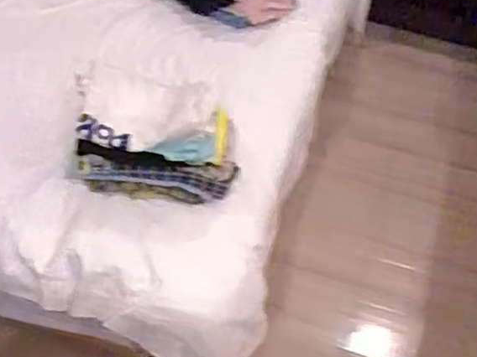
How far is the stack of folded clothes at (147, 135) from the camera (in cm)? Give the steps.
Opposite edges: (75, 135), (233, 135)
Real size ≈ 27.2 cm
Size in pixels = 233 - 75 = 158 px
Focal length ≈ 620 px
Distance = focal length · real size / size in pixels = 620 · 27.2 / 158 = 106.7 cm
